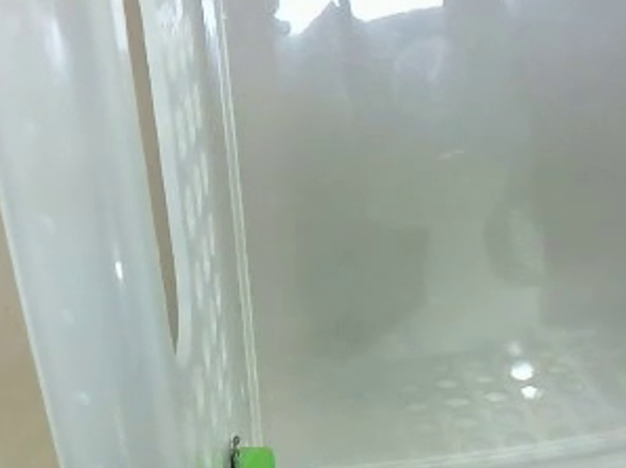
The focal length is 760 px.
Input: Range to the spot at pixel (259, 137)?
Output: 18.7 centimeters.
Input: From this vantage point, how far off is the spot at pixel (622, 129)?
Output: 18.7 centimeters.
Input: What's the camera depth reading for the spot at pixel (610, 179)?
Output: 19.0 centimeters.
